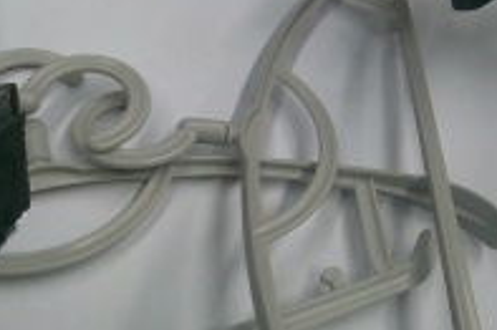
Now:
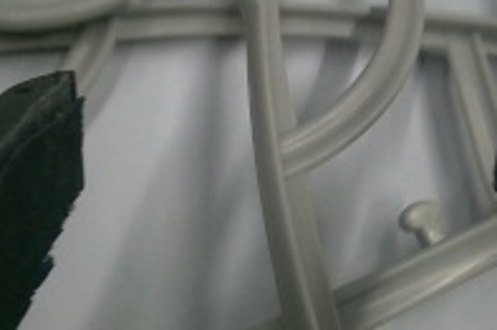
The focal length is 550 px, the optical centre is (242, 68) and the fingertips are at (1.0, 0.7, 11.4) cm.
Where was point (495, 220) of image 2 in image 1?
[376, 277]
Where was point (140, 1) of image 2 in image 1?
[185, 156]
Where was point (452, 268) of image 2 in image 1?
[350, 300]
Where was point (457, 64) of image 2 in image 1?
[359, 195]
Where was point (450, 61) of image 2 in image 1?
[356, 194]
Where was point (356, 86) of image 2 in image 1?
[298, 201]
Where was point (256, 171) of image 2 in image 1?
[244, 247]
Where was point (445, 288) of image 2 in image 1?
[345, 312]
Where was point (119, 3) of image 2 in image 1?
[174, 157]
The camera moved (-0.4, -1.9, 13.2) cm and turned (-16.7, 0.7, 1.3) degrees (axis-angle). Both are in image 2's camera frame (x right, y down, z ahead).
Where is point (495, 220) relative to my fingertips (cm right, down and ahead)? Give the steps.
In image 1: (376, 277)
Lens distortion: small
With the camera's turn undone = (376, 277) rotated by (16.7, -0.7, -1.3) degrees = (363, 104)
Parallax in x = 363 − 495 = -132 px
Pixels from centre = 363 − 242 = 121 px
Depth = (focal length × move right − pixels from centre × move ahead) ÷ parallax = (550 × (-0.4) − 121 × 13.2) ÷ (-132) = (-220 − 1597.2) ÷ (-132) = -1817.2 ÷ (-132) = 13.8 cm
Right of the camera = (x − centre x) × depth ÷ focal length = (495 − 242) × 13.8 ÷ 550 = 6.3 cm
Down from the camera = (y − centre y) × depth ÷ focal length = (220 − 68) × 13.8 ÷ 550 = 3.8 cm
Offset = (right, down, depth) − fingertips = (6.3, 3.8, 13.8) − (1.0, 0.7, 11.4) = (5.3, 3.1, 2.4) cm
Between the fingers? no
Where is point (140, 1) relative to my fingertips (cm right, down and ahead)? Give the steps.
In image 1: (185, 156)
Lens distortion: small
With the camera's turn undone = (185, 156) rotated by (16.7, -0.7, -1.3) degrees = (179, -4)
Parallax in x = 179 − 140 = 39 px
Pixels from centre = 179 − 242 = -63 px
Depth = (focal length × move right − pixels from centre × move ahead) ÷ parallax = (550 × (-0.4) − (-63) × 13.2) ÷ 39 = (-220 − (-831.6)) ÷ 39 = 611.6 ÷ 39 = 15.7 cm
Right of the camera = (x − centre x) × depth ÷ focal length = (140 − 242) × 15.7 ÷ 550 = -2.9 cm
Down from the camera = (y − centre y) × depth ÷ focal length = (1 − 68) × 15.7 ÷ 550 = -1.9 cm
Offset = (right, down, depth) − fingertips = (-2.9, -1.9, 15.7) − (1.0, 0.7, 11.4) = (-3.9, -2.6, 4.3) cm
Between the fingers? no
